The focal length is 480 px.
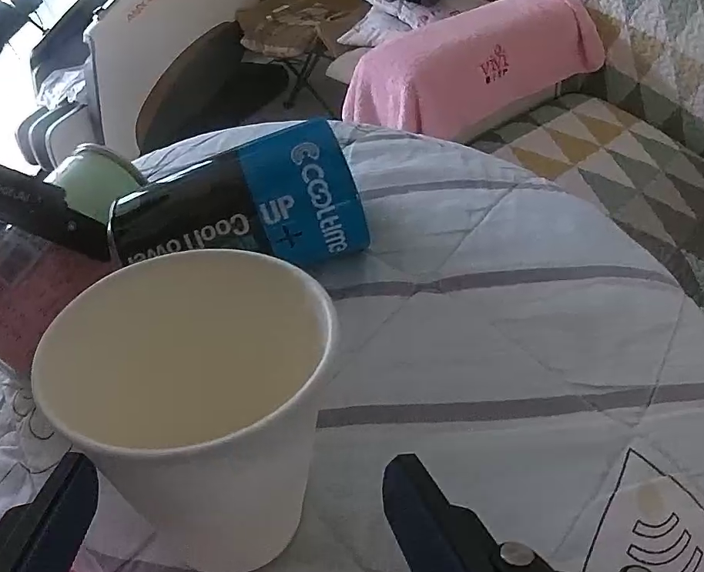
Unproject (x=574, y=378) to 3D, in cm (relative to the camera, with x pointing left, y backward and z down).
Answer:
(-8.8, -16.7, 3.2)

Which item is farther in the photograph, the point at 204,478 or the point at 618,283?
the point at 618,283

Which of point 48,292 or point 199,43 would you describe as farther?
point 199,43

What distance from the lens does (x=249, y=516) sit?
0.109 meters

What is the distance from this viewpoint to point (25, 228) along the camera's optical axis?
0.160 m

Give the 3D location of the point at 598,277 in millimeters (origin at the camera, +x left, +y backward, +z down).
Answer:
(-113, -195, -7)

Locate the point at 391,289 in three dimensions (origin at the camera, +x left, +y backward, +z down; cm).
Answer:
(-1.8, -21.1, 0.1)

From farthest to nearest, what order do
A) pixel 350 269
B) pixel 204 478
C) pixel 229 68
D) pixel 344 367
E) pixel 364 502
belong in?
1. pixel 229 68
2. pixel 350 269
3. pixel 344 367
4. pixel 364 502
5. pixel 204 478

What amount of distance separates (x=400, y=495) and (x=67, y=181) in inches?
8.92

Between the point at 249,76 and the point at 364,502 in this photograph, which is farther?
the point at 249,76

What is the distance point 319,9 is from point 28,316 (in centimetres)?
176.2

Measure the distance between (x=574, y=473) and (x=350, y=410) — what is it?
0.088m

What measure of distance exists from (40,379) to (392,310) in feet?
0.470

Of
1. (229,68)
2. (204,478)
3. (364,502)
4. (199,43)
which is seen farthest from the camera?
(229,68)

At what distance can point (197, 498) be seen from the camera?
94mm

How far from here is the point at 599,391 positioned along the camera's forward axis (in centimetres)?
16.2

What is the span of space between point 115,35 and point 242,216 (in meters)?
1.475

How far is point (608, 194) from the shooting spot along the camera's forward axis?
0.715 m

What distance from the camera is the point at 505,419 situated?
0.162 meters

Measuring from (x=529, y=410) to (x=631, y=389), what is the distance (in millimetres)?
45

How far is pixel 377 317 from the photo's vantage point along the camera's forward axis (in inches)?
7.97

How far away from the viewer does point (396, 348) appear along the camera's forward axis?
19.1 centimetres

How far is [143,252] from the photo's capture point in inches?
7.50
